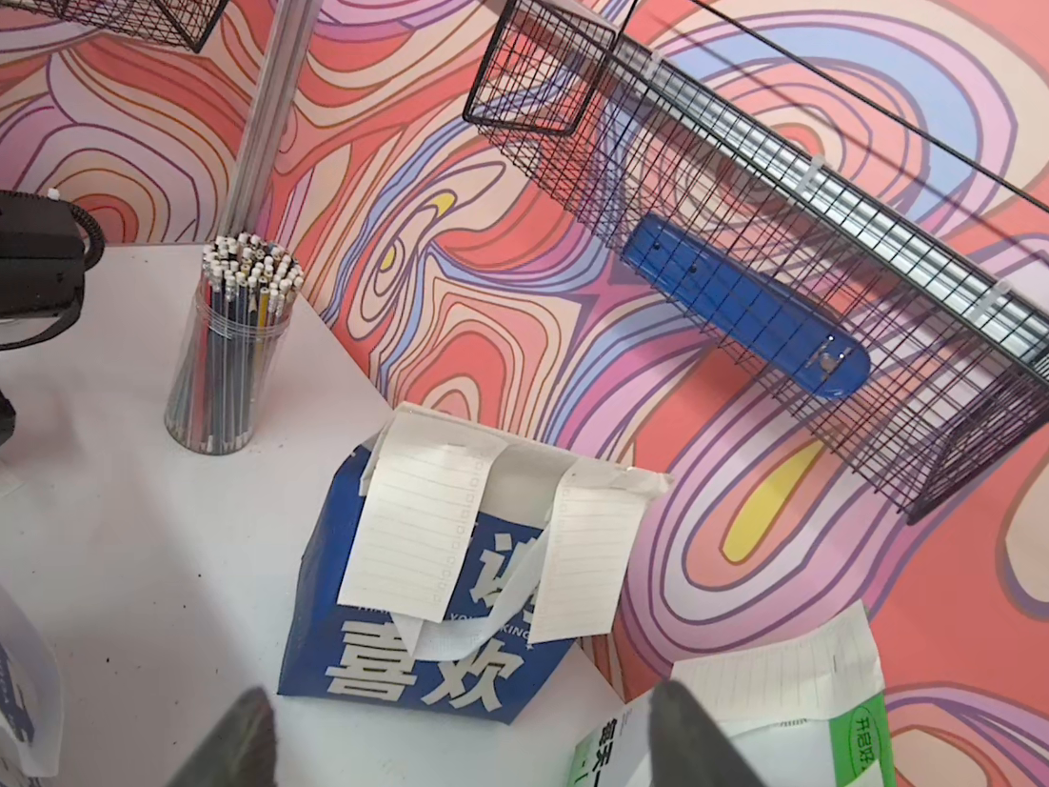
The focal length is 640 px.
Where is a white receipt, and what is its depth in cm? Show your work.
Position in the image: (433, 467)
Endpoints: (366, 501), (470, 536)
Size in the image = √((470 − 366)² + (536 − 501)²) = 110 px
Physical size ≈ 6.9 cm
Depth = focal length × physical size ÷ size in the image = 640 × 6.9 ÷ 110 = 40.1 cm
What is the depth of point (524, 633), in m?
0.48
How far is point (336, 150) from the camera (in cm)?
82.4
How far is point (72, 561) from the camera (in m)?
0.49
